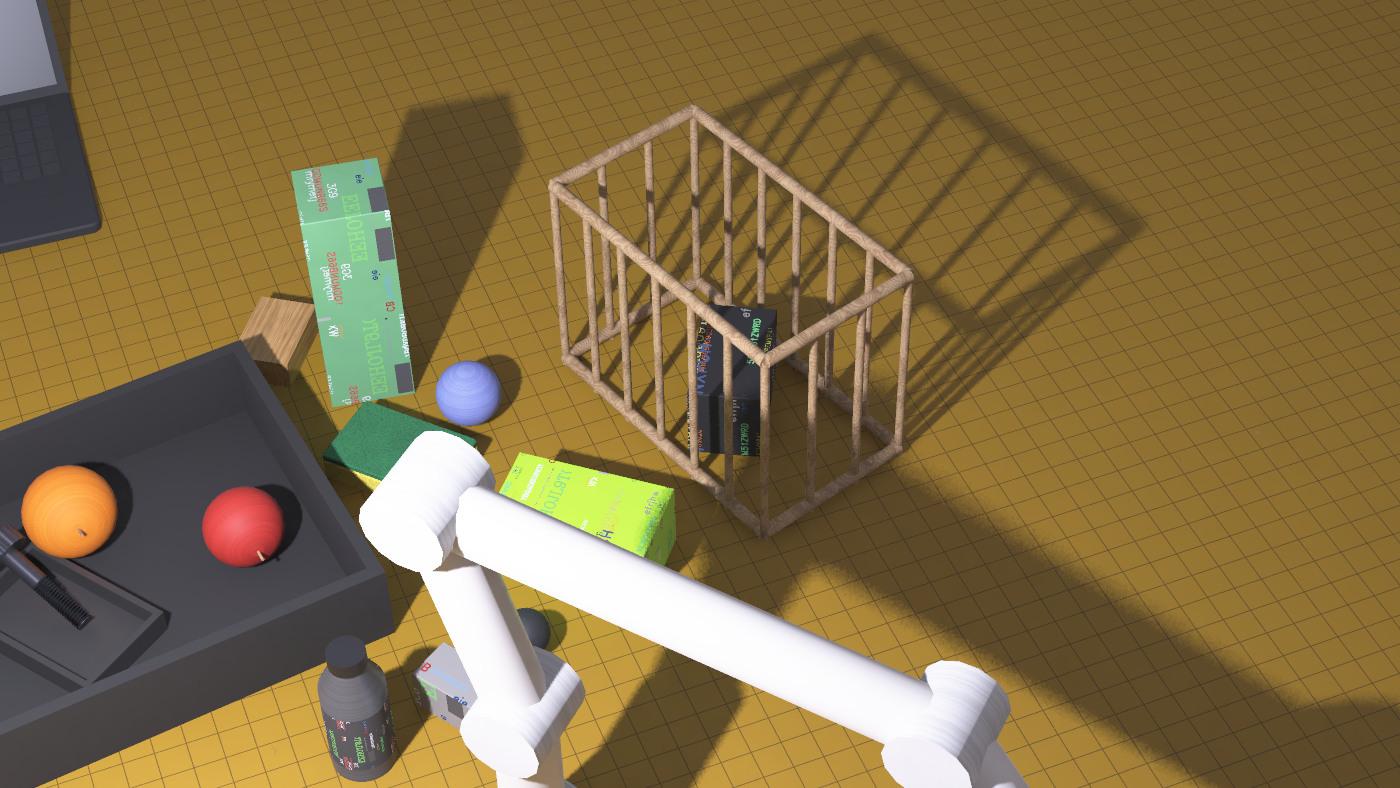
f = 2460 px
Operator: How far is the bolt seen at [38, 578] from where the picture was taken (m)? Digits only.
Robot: 1.97
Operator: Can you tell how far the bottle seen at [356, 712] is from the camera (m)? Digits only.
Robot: 1.82
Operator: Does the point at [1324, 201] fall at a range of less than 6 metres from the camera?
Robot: yep
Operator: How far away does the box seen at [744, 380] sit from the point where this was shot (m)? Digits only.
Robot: 2.07
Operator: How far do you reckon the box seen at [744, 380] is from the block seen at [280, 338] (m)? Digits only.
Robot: 0.42
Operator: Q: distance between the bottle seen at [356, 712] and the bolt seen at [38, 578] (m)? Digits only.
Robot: 0.33
